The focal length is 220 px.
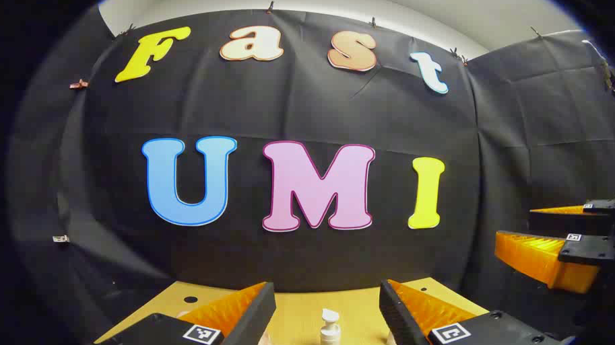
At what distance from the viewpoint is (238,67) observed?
2.296 feet

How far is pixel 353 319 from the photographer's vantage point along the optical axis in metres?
0.529

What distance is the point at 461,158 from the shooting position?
787mm

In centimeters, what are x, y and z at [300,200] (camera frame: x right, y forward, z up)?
(-2.4, 68.5, -10.1)

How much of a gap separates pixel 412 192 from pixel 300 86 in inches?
23.63

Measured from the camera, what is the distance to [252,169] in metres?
0.681

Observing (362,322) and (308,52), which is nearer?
(362,322)

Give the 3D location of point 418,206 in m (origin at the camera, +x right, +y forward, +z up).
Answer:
(0.419, 0.743, -0.142)

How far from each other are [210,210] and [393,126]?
0.724 m

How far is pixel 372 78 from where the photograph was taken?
2.538ft

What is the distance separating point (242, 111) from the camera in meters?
0.688

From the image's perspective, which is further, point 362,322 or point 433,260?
point 433,260

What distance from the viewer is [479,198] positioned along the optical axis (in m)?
0.781

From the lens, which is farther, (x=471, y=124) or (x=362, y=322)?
(x=471, y=124)

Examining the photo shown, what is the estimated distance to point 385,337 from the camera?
411 mm

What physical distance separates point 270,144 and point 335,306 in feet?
2.163

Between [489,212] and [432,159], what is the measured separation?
0.422 m
